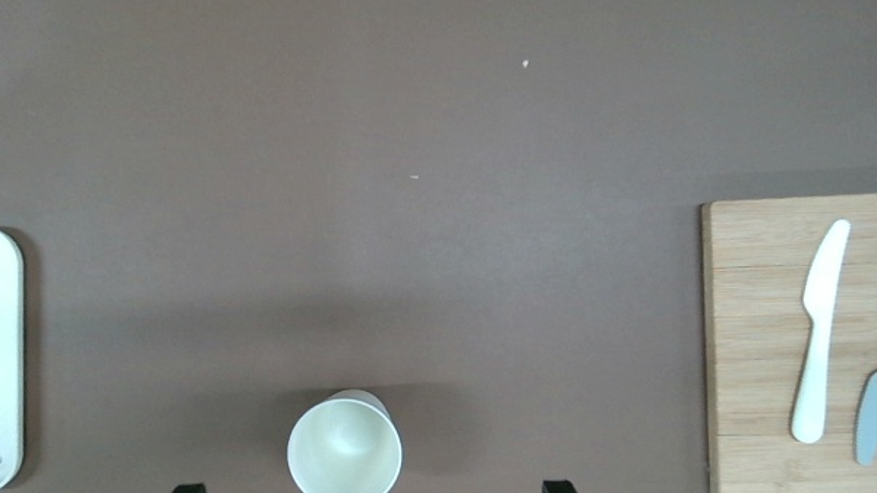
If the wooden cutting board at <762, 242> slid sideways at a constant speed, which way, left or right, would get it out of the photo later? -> left
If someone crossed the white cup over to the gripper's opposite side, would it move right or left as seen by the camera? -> right
